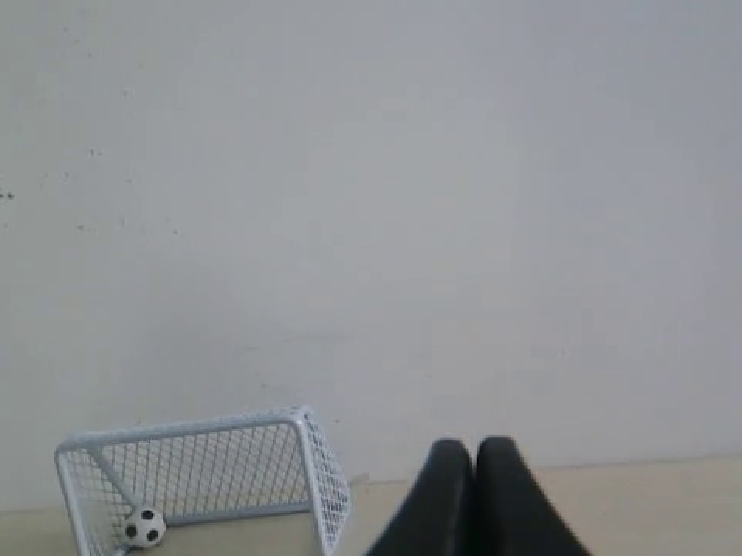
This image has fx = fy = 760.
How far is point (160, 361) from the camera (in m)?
0.722
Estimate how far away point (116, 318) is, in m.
0.714
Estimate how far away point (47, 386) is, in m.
0.742
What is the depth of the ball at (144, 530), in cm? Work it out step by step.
True size ≈ 3.5 cm
Opposite edges: (144, 507), (144, 547)
Size in pixels = 547 − 507 = 40 px
Depth = focal length × true size / size in pixels = 760 × 3.5 / 40 = 66.5 cm
